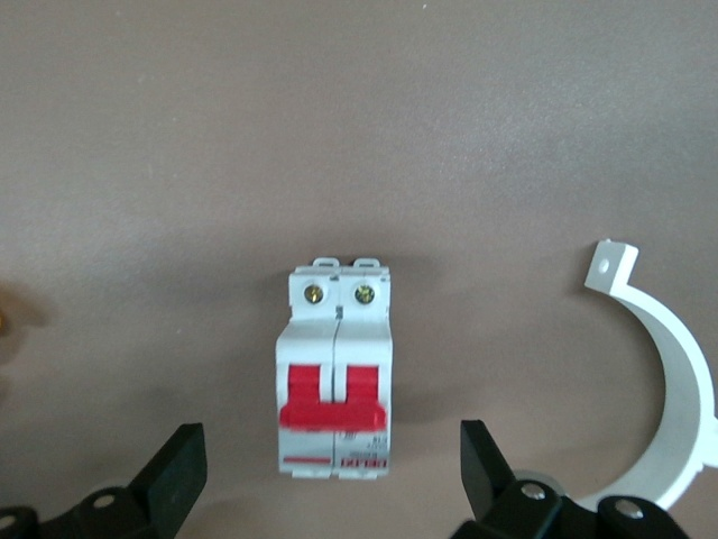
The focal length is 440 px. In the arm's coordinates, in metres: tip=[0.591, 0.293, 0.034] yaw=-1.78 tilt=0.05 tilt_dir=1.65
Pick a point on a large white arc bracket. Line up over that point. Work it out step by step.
Large white arc bracket: pixel (684, 444)
Going straight down, the gripper lands at: (332, 429)
Error right in the image ≈ 0.148 m
Error up in the image ≈ -0.019 m
Image right, in the arm's axes = (cos(yaw), sin(yaw)) = (cos(-1.78), sin(-1.78)) = (-0.208, -0.978)
Image up, in the arm's axes = (-sin(yaw), cos(yaw)) = (0.978, -0.208)
Move = error right × image right + error up × image up = 0.148 × (-0.208, -0.978) + (-0.019) × (0.978, -0.208) = (-0.049, -0.141) m
Goal = tip + move = (0.591, 0.293) + (-0.049, -0.141) = (0.542, 0.152) m
Length of the move = √((-0.049)² + (-0.141)²) = 0.149 m
Lined up before the move (within 0.02 m)? 0.149 ≥ 0.02, so no
